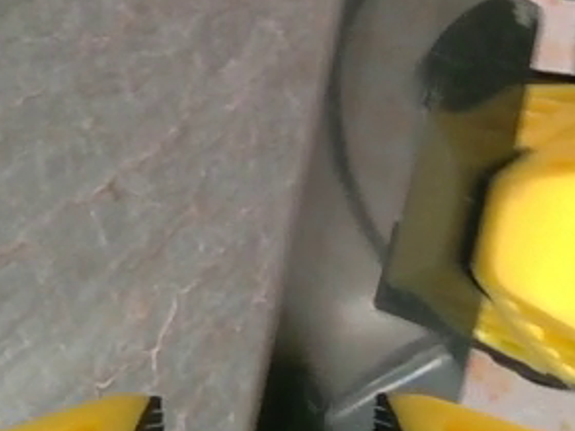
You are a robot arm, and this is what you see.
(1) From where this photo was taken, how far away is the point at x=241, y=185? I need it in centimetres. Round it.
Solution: 51 cm
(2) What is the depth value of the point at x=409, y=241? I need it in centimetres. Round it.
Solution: 12 cm
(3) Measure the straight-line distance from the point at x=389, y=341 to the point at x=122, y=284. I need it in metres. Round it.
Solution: 0.29 m
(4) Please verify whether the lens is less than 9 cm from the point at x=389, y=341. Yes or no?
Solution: no
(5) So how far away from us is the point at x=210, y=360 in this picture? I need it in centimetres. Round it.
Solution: 48 cm
